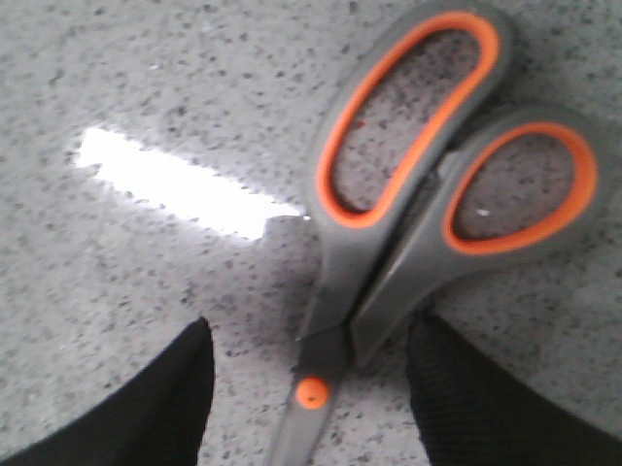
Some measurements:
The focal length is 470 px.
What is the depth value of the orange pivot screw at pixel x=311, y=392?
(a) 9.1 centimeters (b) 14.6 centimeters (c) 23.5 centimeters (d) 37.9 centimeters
(b) 14.6 centimeters
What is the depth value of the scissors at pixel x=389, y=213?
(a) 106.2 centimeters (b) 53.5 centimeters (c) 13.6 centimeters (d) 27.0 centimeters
(c) 13.6 centimeters
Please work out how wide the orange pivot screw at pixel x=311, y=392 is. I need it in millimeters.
11 millimeters
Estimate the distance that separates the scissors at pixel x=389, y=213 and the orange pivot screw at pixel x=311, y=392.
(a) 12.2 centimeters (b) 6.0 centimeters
(b) 6.0 centimeters
